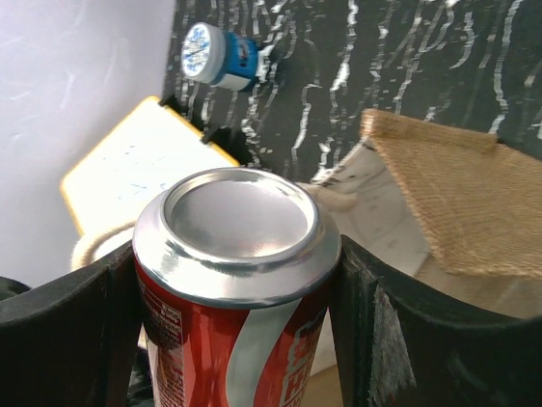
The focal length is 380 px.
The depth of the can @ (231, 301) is 9.5 cm.
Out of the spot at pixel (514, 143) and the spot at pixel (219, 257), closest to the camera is the spot at pixel (219, 257).
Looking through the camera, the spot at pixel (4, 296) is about 17.8 cm away.
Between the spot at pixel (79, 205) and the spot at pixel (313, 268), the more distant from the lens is the spot at pixel (79, 205).
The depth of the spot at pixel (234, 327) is 9.9 cm.
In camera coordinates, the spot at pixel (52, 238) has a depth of 64.8 cm.
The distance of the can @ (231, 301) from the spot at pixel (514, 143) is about 24.4 cm.
